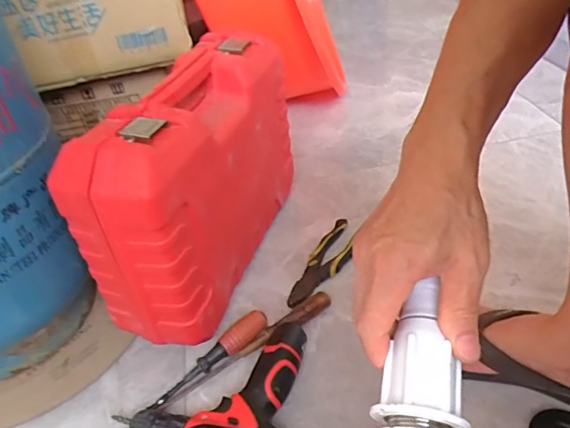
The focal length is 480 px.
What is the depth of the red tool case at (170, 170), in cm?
66.2
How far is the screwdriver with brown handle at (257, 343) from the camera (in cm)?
62.6
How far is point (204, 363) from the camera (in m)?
0.602
